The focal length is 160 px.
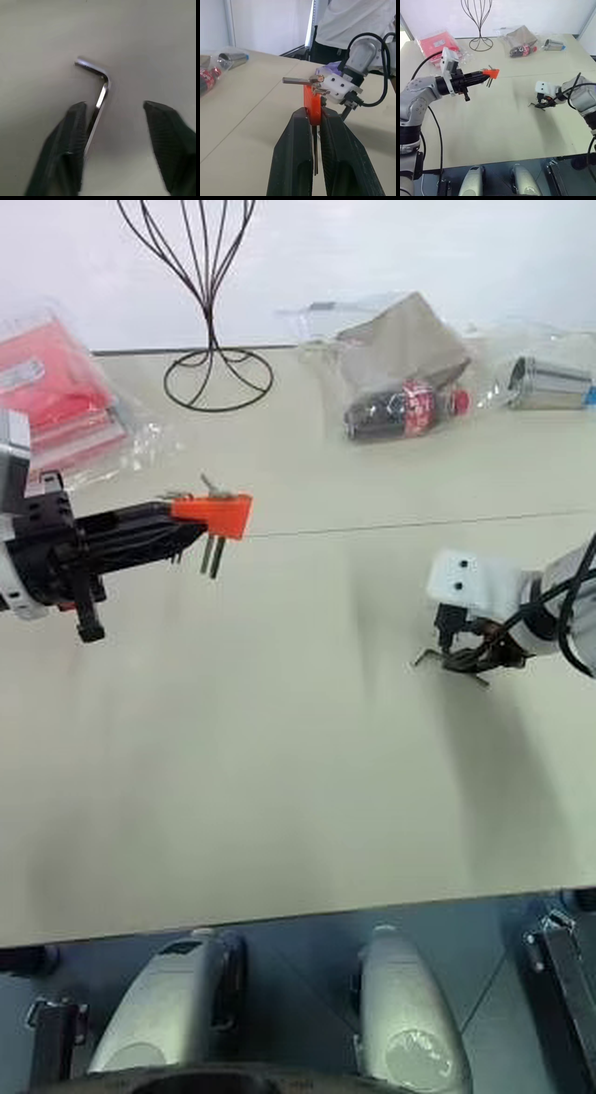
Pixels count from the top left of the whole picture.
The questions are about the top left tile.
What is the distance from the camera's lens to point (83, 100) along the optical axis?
108 millimetres

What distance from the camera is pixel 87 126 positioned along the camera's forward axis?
0.107 meters

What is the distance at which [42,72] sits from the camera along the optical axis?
4.14 inches

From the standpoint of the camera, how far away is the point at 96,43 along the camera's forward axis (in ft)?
0.361

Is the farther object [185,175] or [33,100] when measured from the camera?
[33,100]

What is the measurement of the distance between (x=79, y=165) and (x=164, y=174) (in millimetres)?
40

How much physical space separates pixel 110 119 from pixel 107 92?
0.019 m

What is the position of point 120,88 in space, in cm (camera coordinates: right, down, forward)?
(1.5, -0.7, 11.2)

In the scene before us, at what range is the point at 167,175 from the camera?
0.074m

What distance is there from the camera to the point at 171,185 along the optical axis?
7.1cm

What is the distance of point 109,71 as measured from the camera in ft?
0.366

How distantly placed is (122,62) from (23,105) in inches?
2.87

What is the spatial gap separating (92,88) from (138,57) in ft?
0.131

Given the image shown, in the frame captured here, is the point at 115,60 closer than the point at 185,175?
No

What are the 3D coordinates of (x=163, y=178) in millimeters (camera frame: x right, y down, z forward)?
(31, 39, 78)

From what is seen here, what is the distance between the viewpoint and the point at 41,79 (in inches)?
4.14
